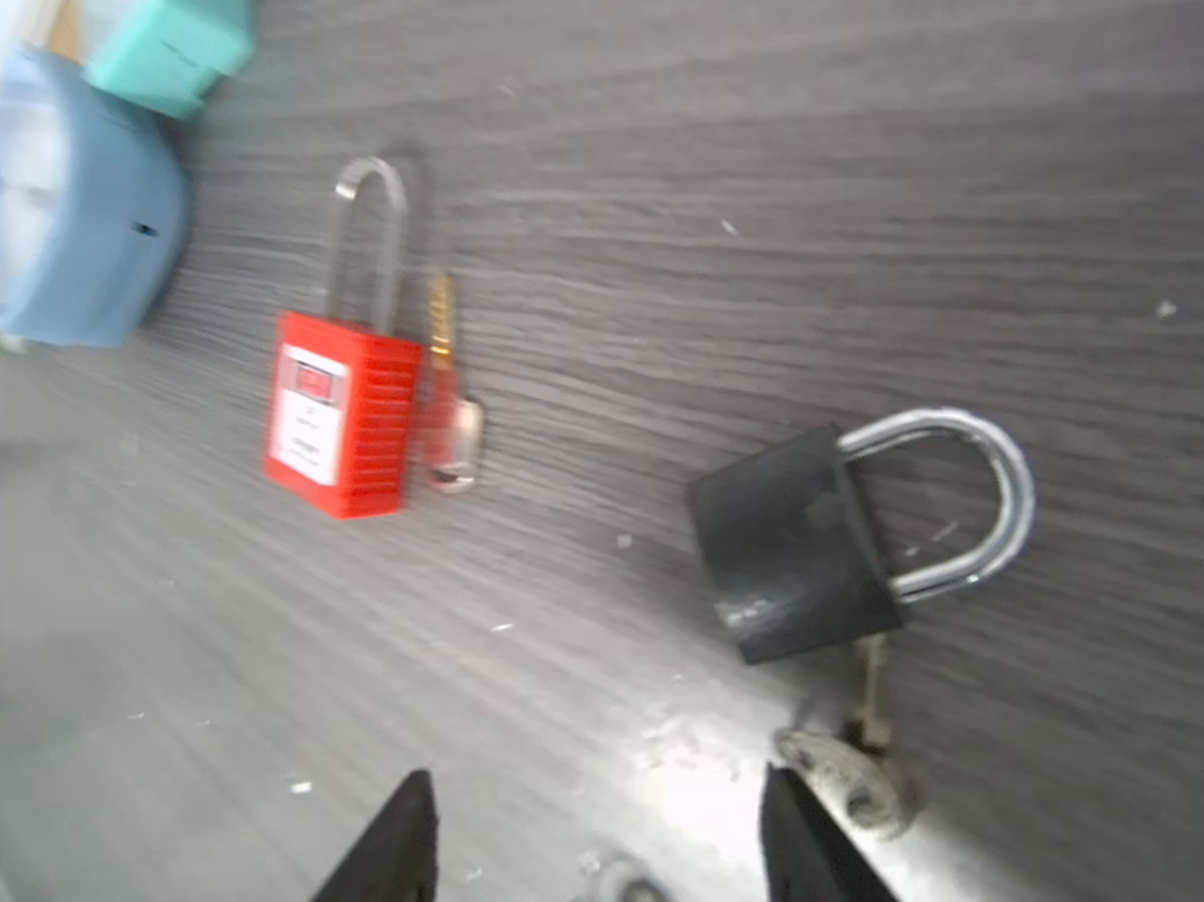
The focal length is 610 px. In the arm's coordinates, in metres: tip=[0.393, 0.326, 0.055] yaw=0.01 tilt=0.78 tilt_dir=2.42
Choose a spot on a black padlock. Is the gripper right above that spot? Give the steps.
Black padlock: at (807, 589)
Where the gripper would land: (700, 723)
Offset right in the image ≈ 0.025 m
Offset up in the image ≈ 0.030 m
Image right, in the arm's axes = (cos(yaw), sin(yaw)) = (cos(0.01), sin(0.01)) = (1.000, 0.010)
Image up, in the arm's axes = (-sin(yaw), cos(yaw)) = (-0.010, 1.000)
Move = offset right × image right + offset up × image up = 0.025 × (1.000, 0.010) + 0.030 × (-0.010, 1.000) = (0.025, 0.030) m
New position = tip + move = (0.393, 0.326) + (0.025, 0.030) = (0.418, 0.356) m
Length of the move = √(0.025² + 0.030²) = 0.039 m
Lined up (within 0.02 m)? 0.039 ≥ 0.02, so no
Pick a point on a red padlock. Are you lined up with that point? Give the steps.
Red padlock: at (344, 367)
Where the gripper would land: (700, 723)
Offset right in the image ≈ -0.086 m
Offset up in the image ≈ 0.073 m
Image right, in the arm's axes = (cos(yaw), sin(yaw)) = (cos(0.01), sin(0.01)) = (1.000, 0.010)
Image up, in the arm's axes = (-sin(yaw), cos(yaw)) = (-0.010, 1.000)
Move = offset right × image right + offset up × image up = -0.086 × (1.000, 0.010) + 0.073 × (-0.010, 1.000) = (-0.087, 0.072) m
New position = tip + move = (0.393, 0.326) + (-0.087, 0.072) = (0.306, 0.398) m
Length of the move = √((-0.087)² + 0.072²) = 0.113 m
Lined up (within 0.02 m)? 0.113 ≥ 0.02, so no
